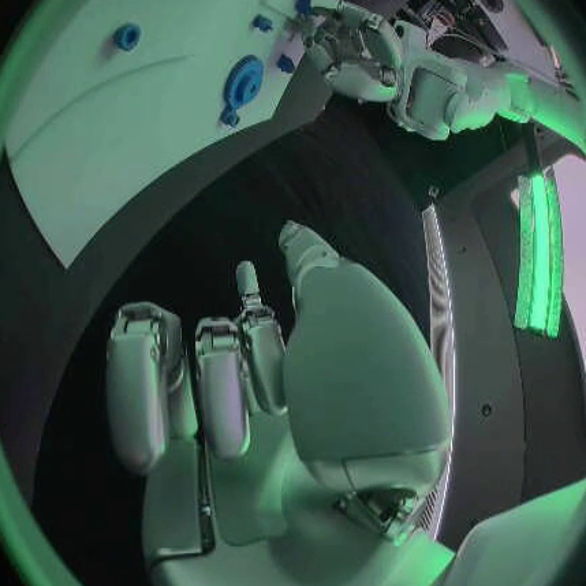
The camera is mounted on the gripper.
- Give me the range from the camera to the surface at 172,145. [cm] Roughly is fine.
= 16
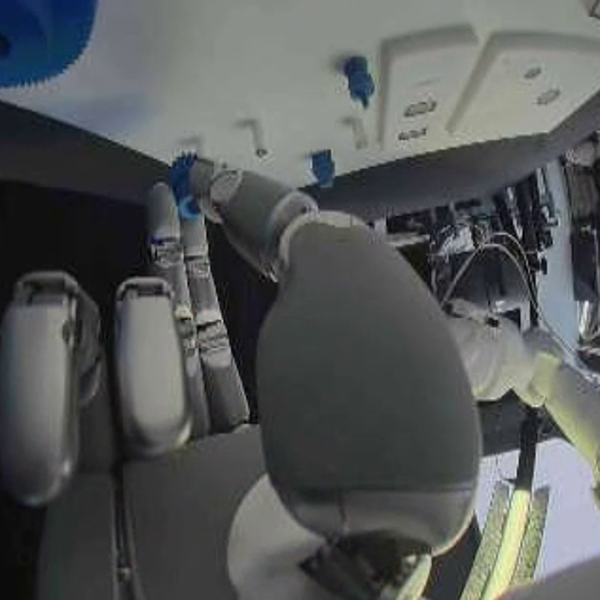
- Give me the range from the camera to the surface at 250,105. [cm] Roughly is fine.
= 13
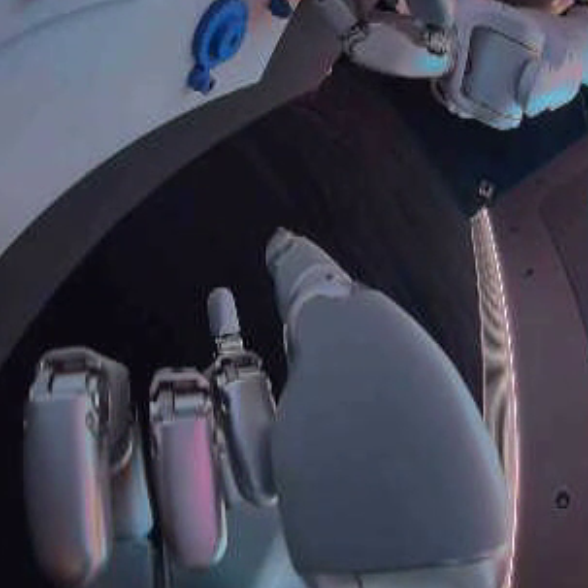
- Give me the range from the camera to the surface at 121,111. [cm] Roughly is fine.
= 17
